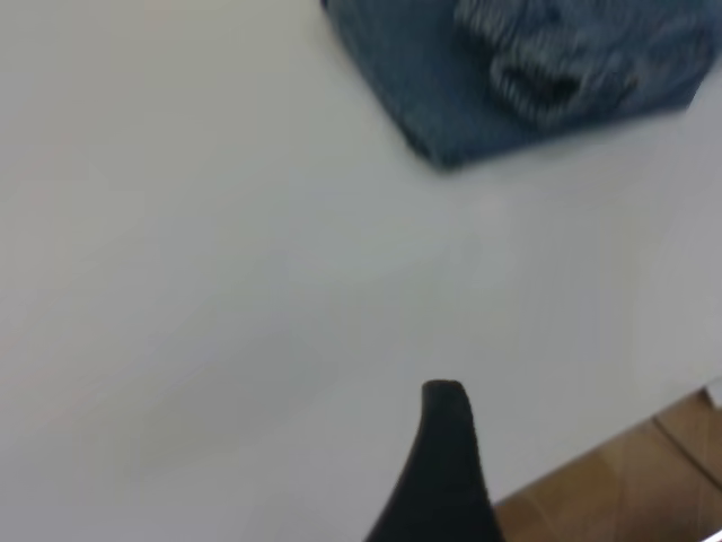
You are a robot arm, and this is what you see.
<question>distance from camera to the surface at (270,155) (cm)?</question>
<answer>43.6 centimeters</answer>
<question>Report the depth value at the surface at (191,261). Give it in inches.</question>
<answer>15.6 inches</answer>
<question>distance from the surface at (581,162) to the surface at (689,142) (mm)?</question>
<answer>77 millimeters</answer>
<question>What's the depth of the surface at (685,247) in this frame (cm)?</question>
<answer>42.3 centimeters</answer>
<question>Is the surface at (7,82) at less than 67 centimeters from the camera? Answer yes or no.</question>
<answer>yes</answer>
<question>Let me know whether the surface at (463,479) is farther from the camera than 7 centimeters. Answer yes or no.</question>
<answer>yes</answer>
